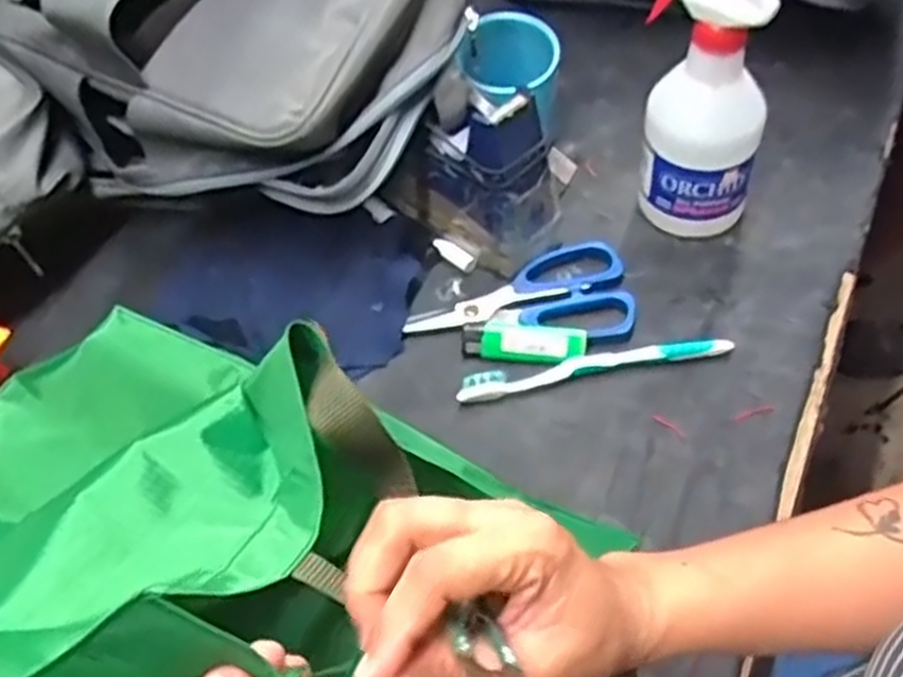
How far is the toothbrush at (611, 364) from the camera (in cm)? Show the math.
Edge pixels: (457, 394), (730, 340)
Actual size across the line of sight: about 17.9 cm
Apparent size = sqrt((730 - 457)^2 + (394 - 340)^2) = 278 px
Focal length: about 840 px
Distance = focal length * actual size / apparent size = 840 * 17.9 / 278 = 54.1 cm
